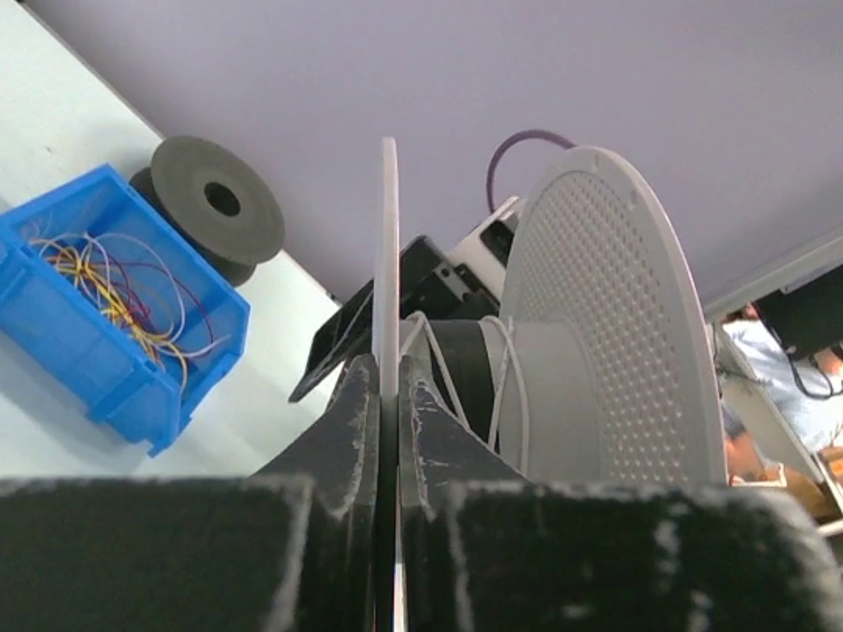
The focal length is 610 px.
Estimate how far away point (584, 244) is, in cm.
19.2
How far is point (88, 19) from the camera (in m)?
0.864
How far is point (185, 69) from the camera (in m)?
0.878
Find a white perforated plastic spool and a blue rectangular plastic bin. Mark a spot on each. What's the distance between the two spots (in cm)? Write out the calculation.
White perforated plastic spool: pixel (601, 305), depth ≈ 18.1 cm
Blue rectangular plastic bin: pixel (132, 391), depth ≈ 54.4 cm
Offset in the image plane ≈ 31.1 cm
Depth offset = 54.4 − 18.1 = 36.3 cm
Straight-line distance = √(offset in the image plane² + depth offset²) = √(31.1² + 36.3²) = 47.8 cm
